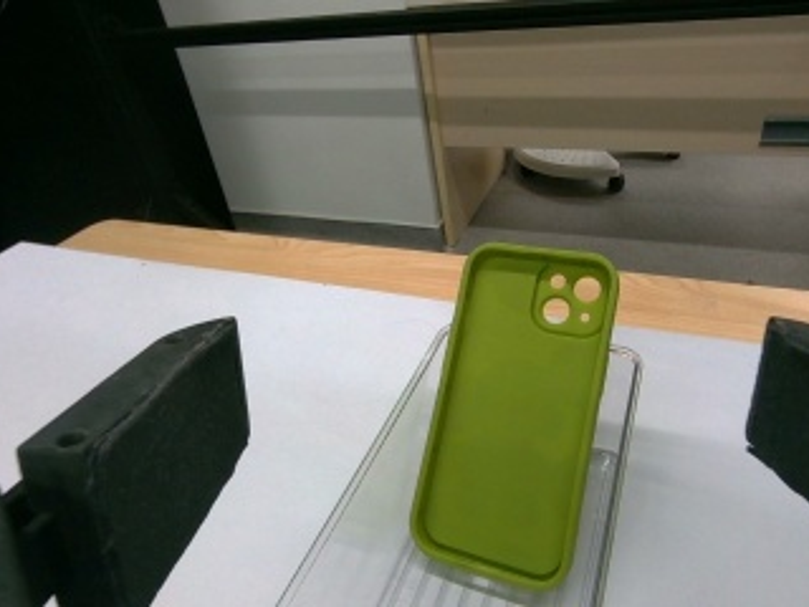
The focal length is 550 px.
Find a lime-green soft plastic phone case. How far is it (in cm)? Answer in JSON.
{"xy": [504, 464], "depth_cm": 25.7}
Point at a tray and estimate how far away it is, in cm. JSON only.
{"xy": [362, 567], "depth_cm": 26.2}
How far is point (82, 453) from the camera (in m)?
0.06
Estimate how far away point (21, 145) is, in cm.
126.3
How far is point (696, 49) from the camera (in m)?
1.16
